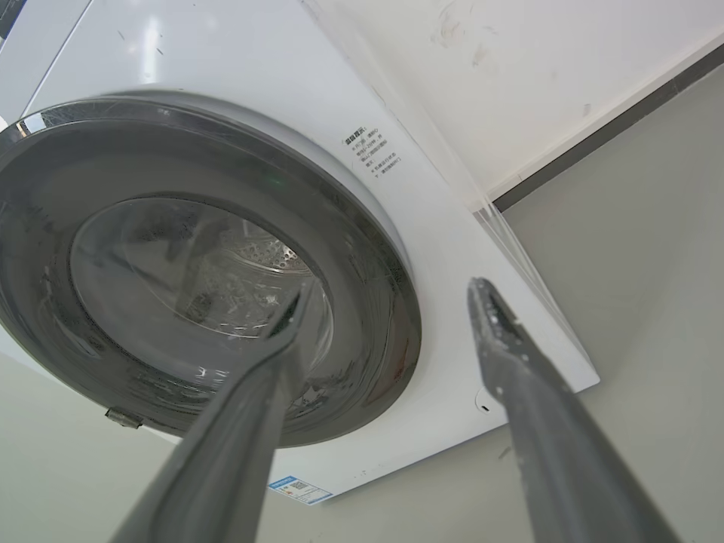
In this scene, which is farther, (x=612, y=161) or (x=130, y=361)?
(x=612, y=161)

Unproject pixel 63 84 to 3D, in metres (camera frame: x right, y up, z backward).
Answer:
(-0.254, 0.159, -0.321)

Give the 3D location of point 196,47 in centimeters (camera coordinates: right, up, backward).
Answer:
(-13.2, 17.9, -29.9)

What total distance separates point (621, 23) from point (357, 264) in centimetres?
82.4

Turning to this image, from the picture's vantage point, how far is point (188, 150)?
31.1 cm

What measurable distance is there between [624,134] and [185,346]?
103.2 centimetres

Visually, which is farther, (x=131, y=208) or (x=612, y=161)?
(x=612, y=161)

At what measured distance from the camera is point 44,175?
0.341 meters

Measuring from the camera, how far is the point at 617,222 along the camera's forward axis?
704mm

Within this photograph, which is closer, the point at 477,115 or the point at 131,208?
the point at 131,208

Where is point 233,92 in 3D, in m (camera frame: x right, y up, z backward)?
(-0.108, 0.151, -0.318)

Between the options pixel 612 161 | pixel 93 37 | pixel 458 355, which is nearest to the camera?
pixel 93 37

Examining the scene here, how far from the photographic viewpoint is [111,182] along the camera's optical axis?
1.139 ft

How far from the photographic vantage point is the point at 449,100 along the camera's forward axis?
855mm

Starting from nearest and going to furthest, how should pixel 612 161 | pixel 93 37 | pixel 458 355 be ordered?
pixel 93 37 → pixel 458 355 → pixel 612 161

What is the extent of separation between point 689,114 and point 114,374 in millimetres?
1165

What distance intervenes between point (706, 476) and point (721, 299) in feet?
0.816

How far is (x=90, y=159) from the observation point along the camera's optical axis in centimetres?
32.9

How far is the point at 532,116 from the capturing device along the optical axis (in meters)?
0.850

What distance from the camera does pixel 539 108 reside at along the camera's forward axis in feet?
2.747

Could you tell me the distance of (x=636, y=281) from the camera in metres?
0.596

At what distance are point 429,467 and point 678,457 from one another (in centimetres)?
38.8

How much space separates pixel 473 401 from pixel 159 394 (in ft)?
1.484
